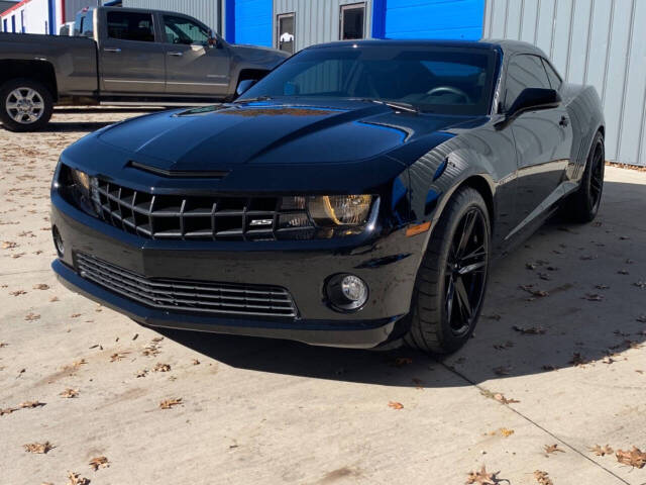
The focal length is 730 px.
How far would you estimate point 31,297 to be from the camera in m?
4.10

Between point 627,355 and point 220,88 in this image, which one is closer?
point 627,355

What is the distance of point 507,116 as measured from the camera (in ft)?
13.0

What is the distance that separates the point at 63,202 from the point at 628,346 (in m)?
2.78

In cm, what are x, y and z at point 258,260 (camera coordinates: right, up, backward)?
(-24, -7, -271)

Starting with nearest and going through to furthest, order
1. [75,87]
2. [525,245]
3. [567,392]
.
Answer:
[567,392], [525,245], [75,87]

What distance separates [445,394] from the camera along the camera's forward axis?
2971 millimetres

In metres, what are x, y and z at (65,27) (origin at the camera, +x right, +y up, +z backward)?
(-5.05, 4.20, -14.31)

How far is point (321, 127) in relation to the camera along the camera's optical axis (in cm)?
328

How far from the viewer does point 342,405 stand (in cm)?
287

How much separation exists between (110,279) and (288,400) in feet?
3.07

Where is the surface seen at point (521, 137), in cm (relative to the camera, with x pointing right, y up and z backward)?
(110, 58, -405)

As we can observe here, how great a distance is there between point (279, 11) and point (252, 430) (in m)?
14.9

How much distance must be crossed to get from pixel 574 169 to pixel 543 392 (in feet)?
8.70

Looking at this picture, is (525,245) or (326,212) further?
(525,245)

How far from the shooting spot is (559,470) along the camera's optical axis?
2.43 metres

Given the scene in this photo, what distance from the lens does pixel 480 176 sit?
3396 millimetres

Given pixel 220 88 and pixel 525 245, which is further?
pixel 220 88

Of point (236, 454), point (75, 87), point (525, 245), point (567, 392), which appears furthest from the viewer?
point (75, 87)

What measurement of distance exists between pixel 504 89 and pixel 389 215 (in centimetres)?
173

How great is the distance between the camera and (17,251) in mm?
5020

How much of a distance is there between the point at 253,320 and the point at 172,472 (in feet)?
2.16

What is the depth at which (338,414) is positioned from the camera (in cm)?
279
